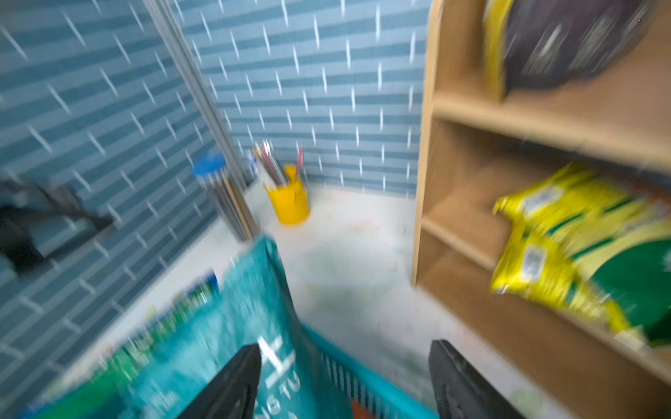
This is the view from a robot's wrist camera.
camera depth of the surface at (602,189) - 242 mm
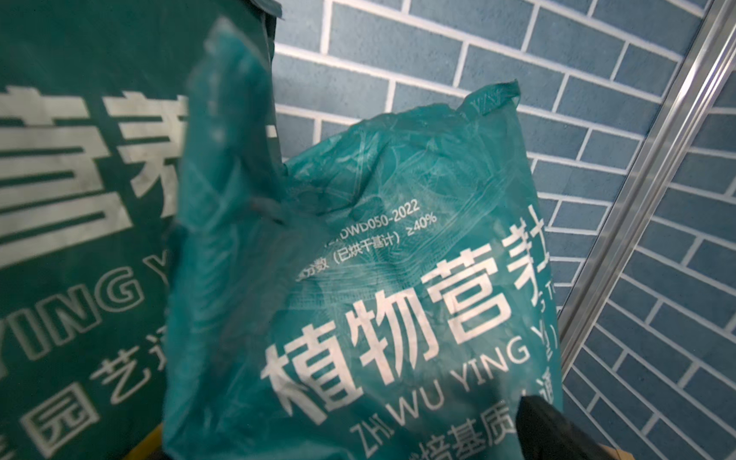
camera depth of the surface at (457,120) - 121 mm
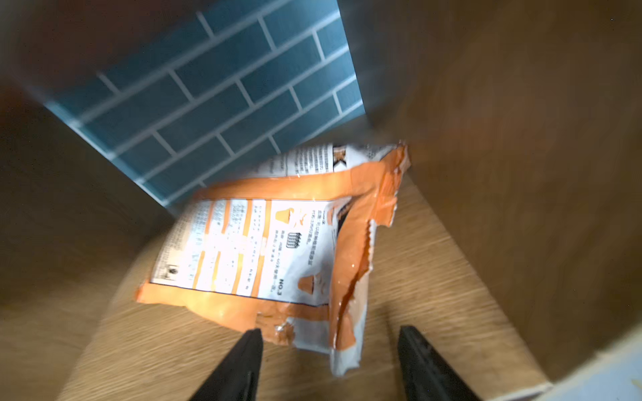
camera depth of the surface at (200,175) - 347 mm
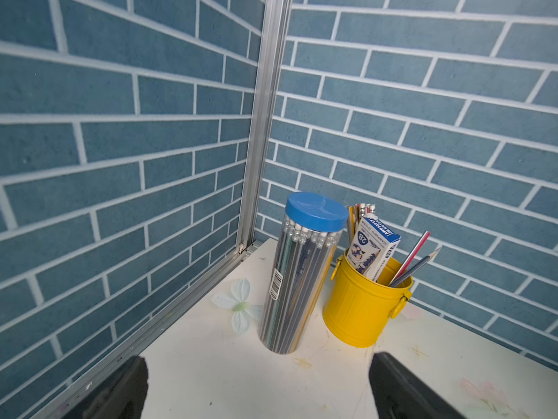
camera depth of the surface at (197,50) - 313 mm
